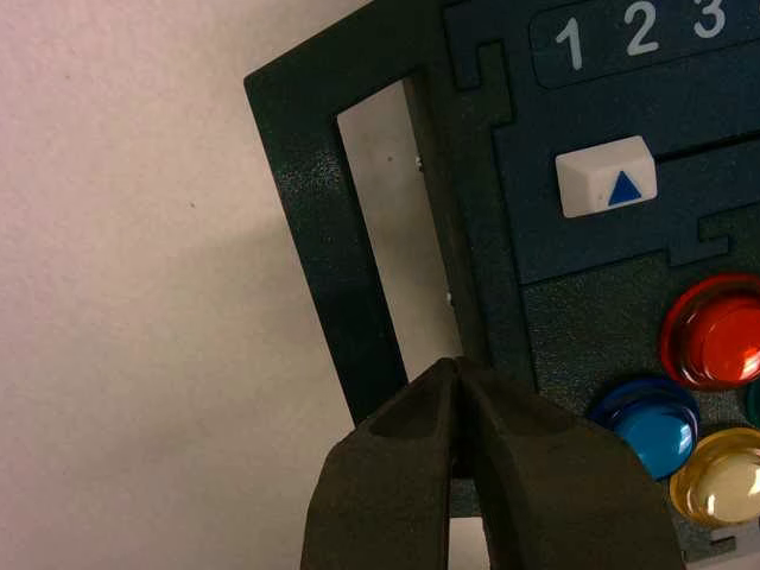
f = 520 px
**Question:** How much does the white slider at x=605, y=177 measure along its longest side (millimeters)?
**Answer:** 20 millimeters

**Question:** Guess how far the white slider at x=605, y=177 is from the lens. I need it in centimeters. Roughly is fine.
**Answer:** 11 centimeters

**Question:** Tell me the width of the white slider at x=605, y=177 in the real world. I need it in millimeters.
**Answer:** 14 millimeters

